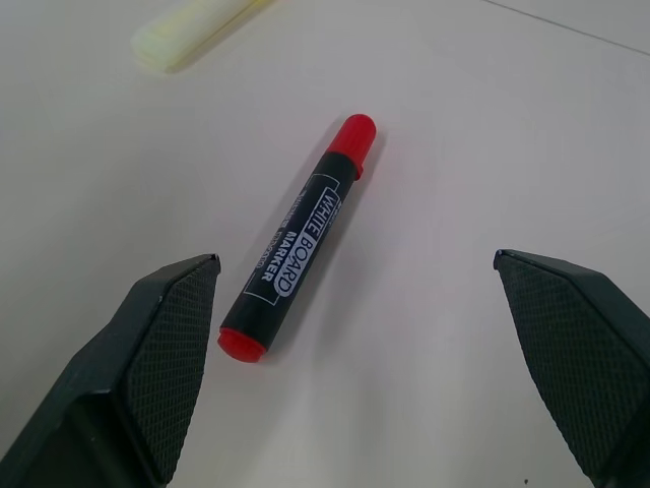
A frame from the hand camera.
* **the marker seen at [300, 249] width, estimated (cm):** 2
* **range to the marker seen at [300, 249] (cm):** 16
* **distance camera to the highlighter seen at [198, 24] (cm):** 24
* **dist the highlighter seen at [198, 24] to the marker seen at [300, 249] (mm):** 167
